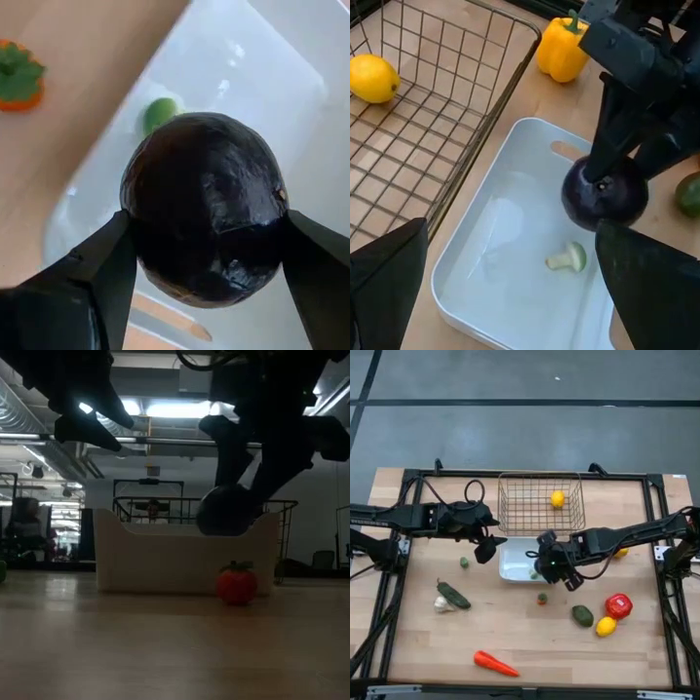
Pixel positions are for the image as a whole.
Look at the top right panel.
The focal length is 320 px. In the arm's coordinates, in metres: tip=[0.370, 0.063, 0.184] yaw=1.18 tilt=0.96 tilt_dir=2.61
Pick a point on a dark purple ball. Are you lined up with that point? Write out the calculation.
Dark purple ball: at (605, 193)
Where the gripper would land, going straight down: (460, 320)
Error right in the image ~ 0.103 m
Error up in the image ~ 0.085 m
Image right, in the arm's axes = (cos(yaw), sin(yaw)) = (cos(1.18), sin(1.18)) = (0.381, 0.925)
Image up, in the arm's axes = (-sin(yaw), cos(yaw)) = (-0.925, 0.381)
Move = error right * image right + error up * image up = 0.103 * (0.381, 0.925) + 0.085 * (-0.925, 0.381) = (-0.039, 0.128) m
Target = tip + move = (0.370, 0.063) + (-0.039, 0.128) = (0.331, 0.191) m
Length of the move = sqrt((-0.039)**2 + 0.128**2) = 0.134 m
Lined up (within 0.02 m)? 0.134 >= 0.02, so no
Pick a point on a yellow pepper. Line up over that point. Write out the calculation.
Yellow pepper: at (561, 48)
Where the gripper would land, going straight down: (460, 320)
Error right in the image ~ 0.118 m
Error up in the image ~ 0.331 m
Image right, in the arm's axes = (cos(yaw), sin(yaw)) = (cos(1.18), sin(1.18)) = (0.381, 0.925)
Image up, in the arm's axes = (-sin(yaw), cos(yaw)) = (-0.925, 0.381)
Move = error right * image right + error up * image up = 0.118 * (0.381, 0.925) + 0.331 * (-0.925, 0.381) = (-0.261, 0.235) m
Target = tip + move = (0.370, 0.063) + (-0.261, 0.235) = (0.109, 0.298) m
Length of the move = sqrt((-0.261)**2 + 0.235**2) = 0.351 m
Already lined up (within 0.02 m)? 0.351 >= 0.02, so no
